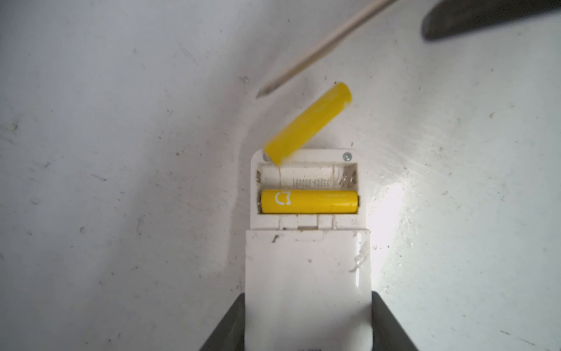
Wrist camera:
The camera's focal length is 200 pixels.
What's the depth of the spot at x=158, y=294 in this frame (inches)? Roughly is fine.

4 inches

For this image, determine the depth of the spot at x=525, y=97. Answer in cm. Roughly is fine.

12 centimeters

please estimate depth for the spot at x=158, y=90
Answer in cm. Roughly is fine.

11 centimeters

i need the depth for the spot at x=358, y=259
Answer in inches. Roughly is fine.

3 inches

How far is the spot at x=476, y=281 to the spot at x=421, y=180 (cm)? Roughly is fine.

7 centimeters

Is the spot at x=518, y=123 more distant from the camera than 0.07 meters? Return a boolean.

true

